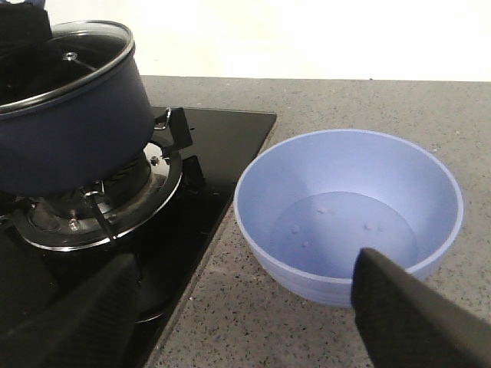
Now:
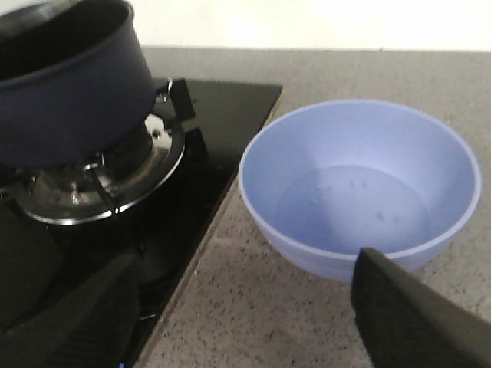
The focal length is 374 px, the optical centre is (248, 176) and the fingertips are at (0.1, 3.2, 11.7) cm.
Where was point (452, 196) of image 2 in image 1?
[438, 221]
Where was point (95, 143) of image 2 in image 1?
[95, 171]
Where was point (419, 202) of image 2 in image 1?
[407, 226]
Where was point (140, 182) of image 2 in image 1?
[138, 208]
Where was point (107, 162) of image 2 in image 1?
[106, 189]
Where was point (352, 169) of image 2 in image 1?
[344, 196]
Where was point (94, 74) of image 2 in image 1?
[95, 104]
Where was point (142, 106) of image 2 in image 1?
[141, 135]
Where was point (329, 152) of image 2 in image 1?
[322, 179]
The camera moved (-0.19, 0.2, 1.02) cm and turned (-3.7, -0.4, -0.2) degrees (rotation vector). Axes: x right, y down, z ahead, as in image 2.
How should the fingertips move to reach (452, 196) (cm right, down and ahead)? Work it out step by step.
Match in image 1: (438, 221)
Lens distortion: small, but the shift is too small to rely on once the turn is undone
Depth ≈ 24.2 cm
Right of the camera ≈ 13.0 cm
Down from the camera ≈ 1.3 cm
Offset = (right, down, depth) − fingertips = (13.0, 1.3, 24.2) − (0.1, 3.2, 11.7) = (12.9, -1.9, 12.5) cm
Is that point where the fingertips would close? no
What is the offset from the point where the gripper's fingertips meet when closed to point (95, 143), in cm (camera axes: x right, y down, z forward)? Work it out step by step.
Match in image 1: (95, 171)
Lens distortion: small
Corrected for the turn = (95, 171) rotated by (3.7, 0.4, 0.2) degrees = (98, 146)
Parallax in x = 98 − 95 = 3 px, too small to triangulate
Depth ≈ 30.1 cm
Right of the camera = (x − centre x) × depth ÷ focal length = (95 − 248) × 30.1 ÷ 374 = -12.3 cm
Down from the camera = (y − centre y) × depth ÷ focal length = (143 − 176) × 30.1 ÷ 374 = -2.7 cm
Offset = (right, down, depth) − fingertips = (-12.3, -2.7, 30.1) − (0.1, 3.2, 11.7) = (-12.4, -5.9, 18.4) cm
Is that point where the fingertips would close? no
